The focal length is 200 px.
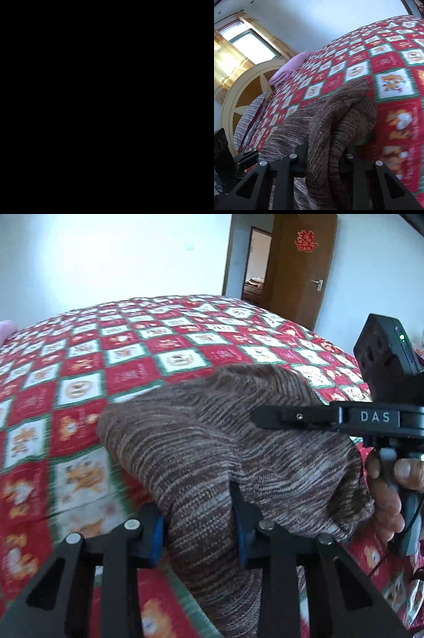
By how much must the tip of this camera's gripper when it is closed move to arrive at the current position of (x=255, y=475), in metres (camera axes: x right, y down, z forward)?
(0.040, -0.006, 0.008)

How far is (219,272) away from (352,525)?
98.34 inches

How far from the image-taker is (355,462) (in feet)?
0.49

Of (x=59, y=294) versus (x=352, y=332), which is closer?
(x=59, y=294)

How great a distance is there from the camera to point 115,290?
1.41 m

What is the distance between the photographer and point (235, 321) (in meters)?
0.64

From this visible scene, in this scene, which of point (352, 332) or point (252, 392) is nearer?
point (252, 392)

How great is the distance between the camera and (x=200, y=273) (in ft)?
5.65

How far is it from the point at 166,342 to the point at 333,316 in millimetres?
2274

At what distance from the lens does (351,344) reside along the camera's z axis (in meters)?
1.70

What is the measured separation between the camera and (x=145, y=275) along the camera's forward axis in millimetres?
1466

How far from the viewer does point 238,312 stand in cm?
72.3

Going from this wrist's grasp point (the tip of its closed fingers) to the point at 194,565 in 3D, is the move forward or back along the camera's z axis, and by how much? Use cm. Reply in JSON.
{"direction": "back", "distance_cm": 4.3}

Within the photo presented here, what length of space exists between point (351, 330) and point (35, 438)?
2.54m

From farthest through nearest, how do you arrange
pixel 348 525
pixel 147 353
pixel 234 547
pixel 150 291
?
pixel 150 291 > pixel 147 353 > pixel 348 525 > pixel 234 547

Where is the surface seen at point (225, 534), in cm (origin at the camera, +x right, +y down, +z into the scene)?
(0.7, 5.4, 8.9)

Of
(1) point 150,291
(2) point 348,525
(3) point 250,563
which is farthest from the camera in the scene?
(1) point 150,291

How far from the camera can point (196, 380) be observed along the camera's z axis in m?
0.23

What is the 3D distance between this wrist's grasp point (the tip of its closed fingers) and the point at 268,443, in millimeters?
66

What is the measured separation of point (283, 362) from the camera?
0.44m

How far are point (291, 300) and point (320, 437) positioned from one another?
2.70m

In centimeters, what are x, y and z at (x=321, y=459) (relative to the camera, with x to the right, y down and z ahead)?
(9.4, 2.7, 15.0)

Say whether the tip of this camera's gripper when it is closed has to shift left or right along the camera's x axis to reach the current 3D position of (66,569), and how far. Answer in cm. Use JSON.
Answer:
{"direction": "left", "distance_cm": 3.9}

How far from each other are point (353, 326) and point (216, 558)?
245.9cm

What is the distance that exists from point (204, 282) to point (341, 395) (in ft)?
6.98

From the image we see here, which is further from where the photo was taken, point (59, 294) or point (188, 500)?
point (59, 294)

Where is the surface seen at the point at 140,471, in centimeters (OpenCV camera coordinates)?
(-4.4, 2.8, 11.6)
